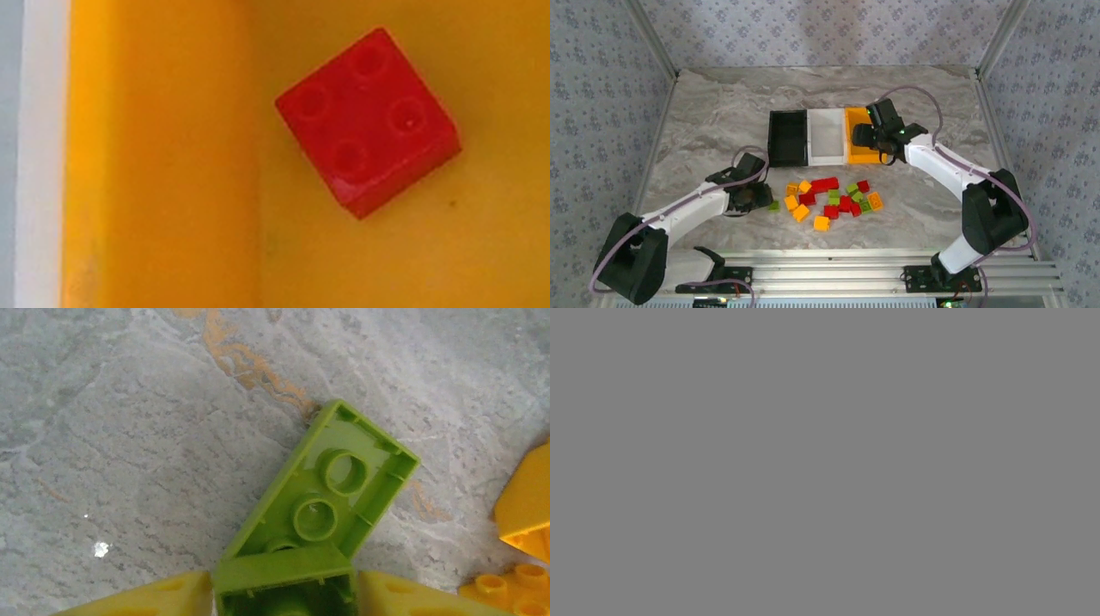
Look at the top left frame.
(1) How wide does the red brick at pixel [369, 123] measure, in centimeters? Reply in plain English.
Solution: A gripper closing on the red brick at pixel [369, 123] needs an opening of about 3.2 centimeters.
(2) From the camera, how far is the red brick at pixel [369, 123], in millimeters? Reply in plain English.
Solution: The distance between the lens and the red brick at pixel [369, 123] is 200 millimeters.
